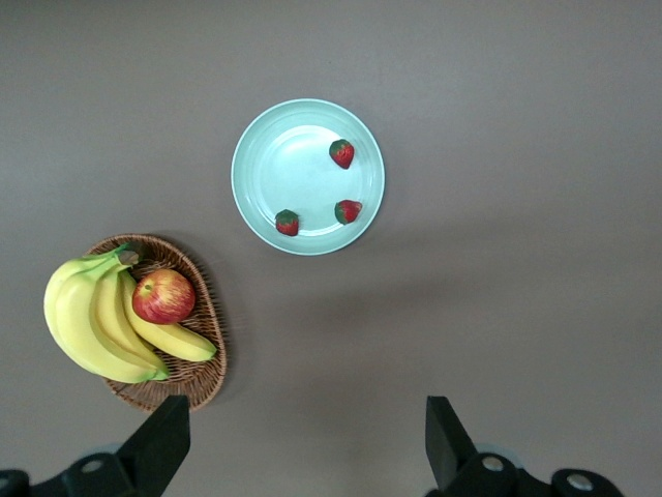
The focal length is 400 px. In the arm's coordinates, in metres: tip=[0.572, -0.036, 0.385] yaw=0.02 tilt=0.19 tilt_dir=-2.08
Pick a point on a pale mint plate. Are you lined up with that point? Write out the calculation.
Pale mint plate: at (283, 168)
Where the gripper would land: (354, 228)
Error right in the picture ~ -0.092 m
Error up in the picture ~ 0.078 m
Picture right, in the arm's axes = (cos(yaw), sin(yaw)) = (cos(0.02), sin(0.02)) = (1.000, 0.020)
Picture up, in the arm's axes = (-sin(yaw), cos(yaw)) = (-0.020, 1.000)
Move = error right * picture right + error up * picture up = -0.092 * (1.000, 0.020) + 0.078 * (-0.020, 1.000) = (-0.094, 0.076) m
Goal = tip + move = (0.572, -0.036) + (-0.094, 0.076) = (0.478, 0.040) m
Length of the move = sqrt((-0.094)**2 + 0.076**2) = 0.121 m
Lined up (within 0.02 m)? 0.121 >= 0.02, so no
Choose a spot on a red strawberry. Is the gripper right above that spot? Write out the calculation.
Red strawberry: at (341, 150)
Where the gripper would land: (354, 228)
Error right in the picture ~ -0.014 m
Error up in the picture ~ 0.099 m
Picture right, in the arm's axes = (cos(yaw), sin(yaw)) = (cos(0.02), sin(0.02)) = (1.000, 0.020)
Picture up, in the arm's axes = (-sin(yaw), cos(yaw)) = (-0.020, 1.000)
Move = error right * picture right + error up * picture up = -0.014 * (1.000, 0.020) + 0.099 * (-0.020, 1.000) = (-0.016, 0.099) m
Goal = tip + move = (0.572, -0.036) + (-0.016, 0.099) = (0.556, 0.063) m
Length of the move = sqrt((-0.016)**2 + 0.099**2) = 0.100 m
Lined up (within 0.02 m)? 0.100 >= 0.02, so no
